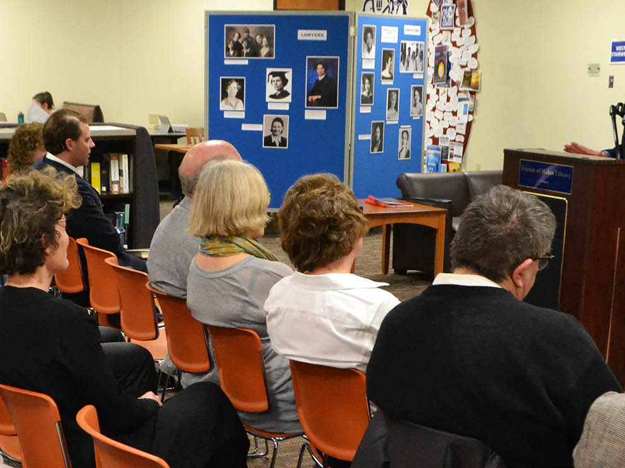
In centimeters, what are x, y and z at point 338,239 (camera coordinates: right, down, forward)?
(7, 2, 276)

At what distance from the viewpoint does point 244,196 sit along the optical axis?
3318 millimetres

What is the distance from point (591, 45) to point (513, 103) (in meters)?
1.45

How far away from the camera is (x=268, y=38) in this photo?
882 centimetres

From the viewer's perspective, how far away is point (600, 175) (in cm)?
353

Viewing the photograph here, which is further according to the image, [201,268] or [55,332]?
[201,268]

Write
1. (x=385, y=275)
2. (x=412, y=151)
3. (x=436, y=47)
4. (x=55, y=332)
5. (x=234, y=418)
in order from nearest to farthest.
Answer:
(x=55, y=332), (x=234, y=418), (x=385, y=275), (x=412, y=151), (x=436, y=47)

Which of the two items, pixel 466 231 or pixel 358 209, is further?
pixel 358 209

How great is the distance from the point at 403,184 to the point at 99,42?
6525 mm

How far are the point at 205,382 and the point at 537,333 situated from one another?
48.8 inches

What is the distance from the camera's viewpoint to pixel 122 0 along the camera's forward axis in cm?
1275

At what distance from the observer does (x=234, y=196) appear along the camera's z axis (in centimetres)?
330

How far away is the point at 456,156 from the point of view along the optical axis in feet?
41.4

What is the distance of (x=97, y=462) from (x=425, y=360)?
2.86 feet

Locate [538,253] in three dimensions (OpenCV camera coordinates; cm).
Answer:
(54, 5, 228)

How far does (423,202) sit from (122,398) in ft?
16.6

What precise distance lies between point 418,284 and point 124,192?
2.43 meters

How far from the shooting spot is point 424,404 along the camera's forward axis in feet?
6.78

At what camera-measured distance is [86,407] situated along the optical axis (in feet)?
7.19

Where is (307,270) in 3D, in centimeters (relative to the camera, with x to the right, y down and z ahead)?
(-2, 11, 282)

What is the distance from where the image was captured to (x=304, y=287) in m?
2.75

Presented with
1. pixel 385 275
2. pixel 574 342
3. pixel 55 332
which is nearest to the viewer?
pixel 574 342

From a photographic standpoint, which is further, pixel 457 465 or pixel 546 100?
pixel 546 100
